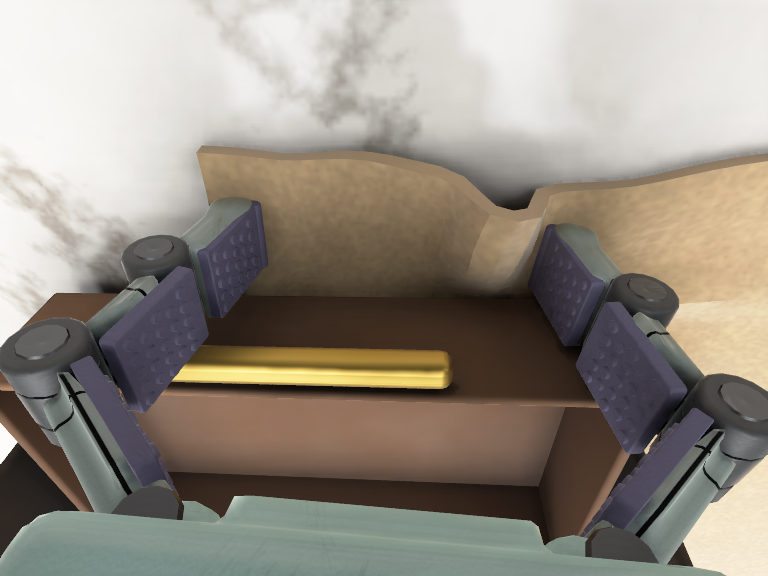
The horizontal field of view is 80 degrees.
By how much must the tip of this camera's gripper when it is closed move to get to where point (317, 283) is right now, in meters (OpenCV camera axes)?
(-0.026, 0.012, 0.010)

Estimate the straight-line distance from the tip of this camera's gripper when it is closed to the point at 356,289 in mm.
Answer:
21

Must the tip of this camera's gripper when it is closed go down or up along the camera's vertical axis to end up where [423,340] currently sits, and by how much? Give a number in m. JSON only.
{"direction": "down", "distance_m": 0.029}

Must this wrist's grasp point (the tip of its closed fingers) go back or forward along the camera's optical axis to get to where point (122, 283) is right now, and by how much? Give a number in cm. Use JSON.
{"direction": "forward", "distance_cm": 2.2}

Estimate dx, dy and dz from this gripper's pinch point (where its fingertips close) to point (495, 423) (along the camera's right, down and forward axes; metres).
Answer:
(0.039, 0.067, 0.041)

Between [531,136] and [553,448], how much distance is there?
12.6 cm

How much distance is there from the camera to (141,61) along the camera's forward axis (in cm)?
11.5

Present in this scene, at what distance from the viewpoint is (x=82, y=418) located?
0.074m

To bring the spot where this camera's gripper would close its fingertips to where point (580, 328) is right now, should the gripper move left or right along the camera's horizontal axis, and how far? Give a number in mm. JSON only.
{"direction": "right", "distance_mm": 47}

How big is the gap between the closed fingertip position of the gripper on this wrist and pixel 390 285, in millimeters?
16

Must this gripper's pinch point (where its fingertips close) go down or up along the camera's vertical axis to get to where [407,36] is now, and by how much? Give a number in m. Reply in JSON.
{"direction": "up", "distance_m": 0.045}

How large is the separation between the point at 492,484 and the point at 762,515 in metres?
0.138

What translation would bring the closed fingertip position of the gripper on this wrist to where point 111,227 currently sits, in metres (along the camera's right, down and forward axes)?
(-0.091, -0.005, 0.007)

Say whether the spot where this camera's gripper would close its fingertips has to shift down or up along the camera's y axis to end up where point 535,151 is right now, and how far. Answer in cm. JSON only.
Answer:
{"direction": "up", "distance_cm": 2.3}

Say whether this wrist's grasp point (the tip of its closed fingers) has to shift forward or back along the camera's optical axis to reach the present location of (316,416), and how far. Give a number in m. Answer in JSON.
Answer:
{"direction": "forward", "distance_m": 0.045}

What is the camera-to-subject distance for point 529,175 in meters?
0.128

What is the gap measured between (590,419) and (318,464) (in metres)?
0.118

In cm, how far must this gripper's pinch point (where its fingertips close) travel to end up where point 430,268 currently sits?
1.3

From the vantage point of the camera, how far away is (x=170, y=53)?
11.3cm

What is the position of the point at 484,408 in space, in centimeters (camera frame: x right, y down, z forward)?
(3.8, 4.6, 17.4)
